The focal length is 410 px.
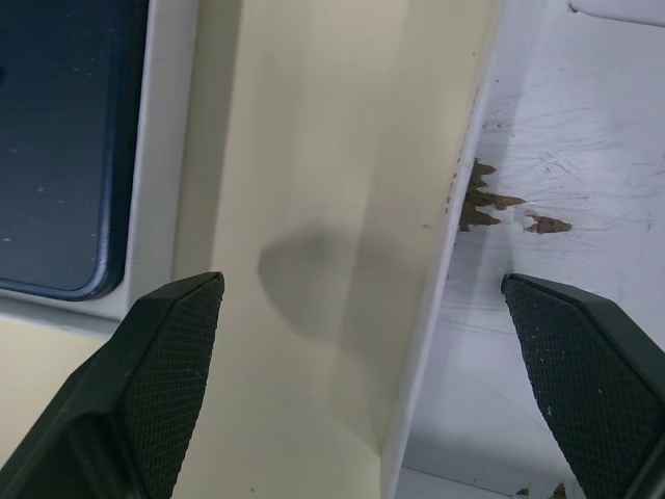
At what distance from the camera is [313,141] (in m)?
0.110

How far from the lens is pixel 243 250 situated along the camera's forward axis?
115 millimetres

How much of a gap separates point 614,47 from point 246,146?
94 mm

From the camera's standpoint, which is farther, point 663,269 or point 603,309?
point 663,269

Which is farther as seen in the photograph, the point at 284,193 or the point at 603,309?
the point at 284,193

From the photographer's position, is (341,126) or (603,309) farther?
(341,126)

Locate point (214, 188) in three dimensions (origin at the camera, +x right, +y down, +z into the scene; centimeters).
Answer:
(-3.1, -1.7, 11.4)

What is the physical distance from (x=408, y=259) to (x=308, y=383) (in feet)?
0.147

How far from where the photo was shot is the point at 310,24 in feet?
0.347

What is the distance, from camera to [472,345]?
10.9 cm

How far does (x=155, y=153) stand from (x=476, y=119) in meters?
0.079

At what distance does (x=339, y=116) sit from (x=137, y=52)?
1.96 inches

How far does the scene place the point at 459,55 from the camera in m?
0.101

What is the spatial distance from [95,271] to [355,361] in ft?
0.231

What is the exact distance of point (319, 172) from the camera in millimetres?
110

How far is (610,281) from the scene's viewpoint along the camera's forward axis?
0.104 metres

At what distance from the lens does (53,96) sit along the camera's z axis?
0.093 metres

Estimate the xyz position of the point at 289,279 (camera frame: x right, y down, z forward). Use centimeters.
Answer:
(-1.0, 0.8, 11.5)

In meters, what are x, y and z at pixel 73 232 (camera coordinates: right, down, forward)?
(-0.060, -0.004, 0.095)

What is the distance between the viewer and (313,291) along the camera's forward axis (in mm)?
114
